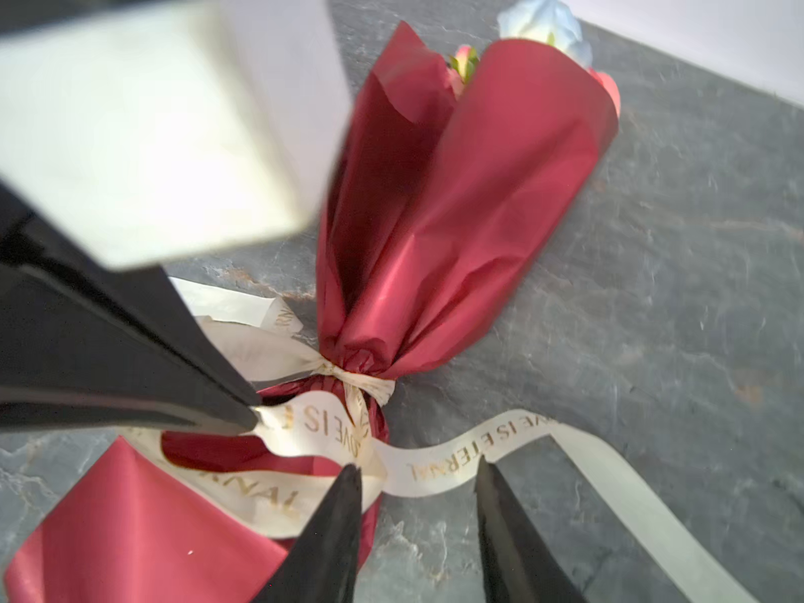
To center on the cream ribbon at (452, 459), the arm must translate right.
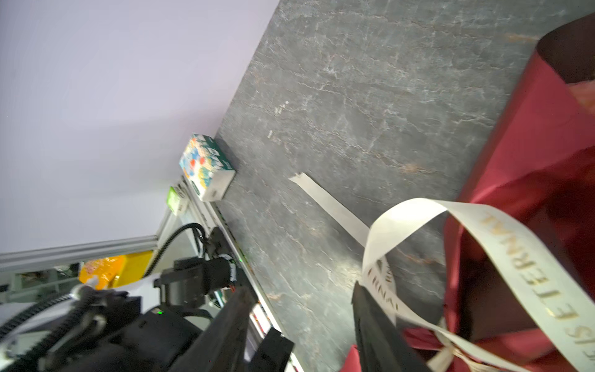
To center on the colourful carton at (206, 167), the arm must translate left.
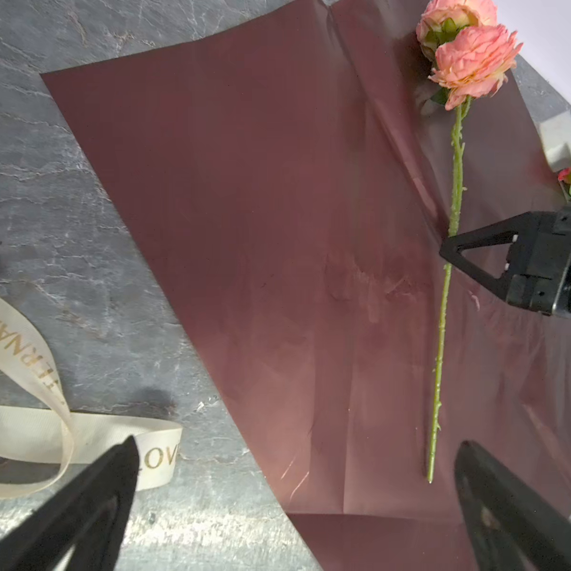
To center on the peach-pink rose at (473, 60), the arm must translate right.
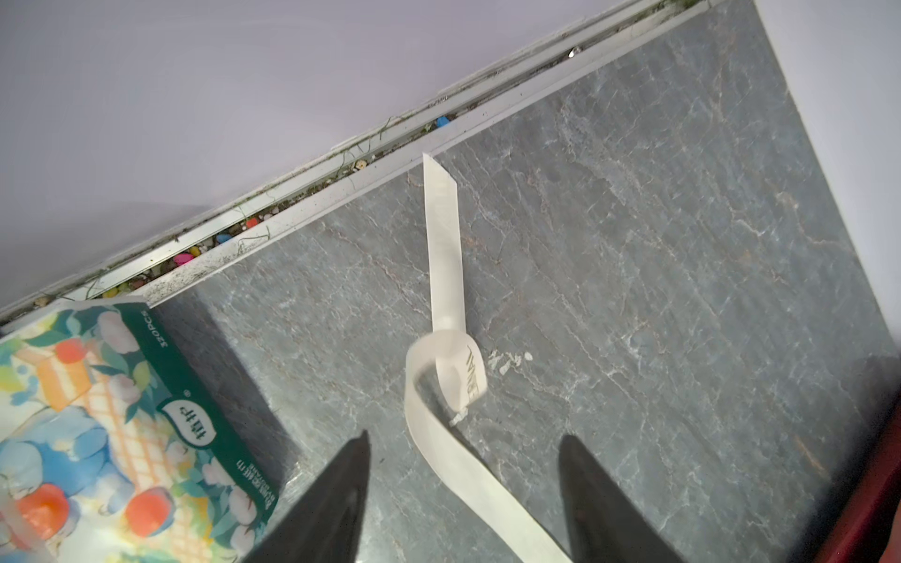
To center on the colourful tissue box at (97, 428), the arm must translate left.
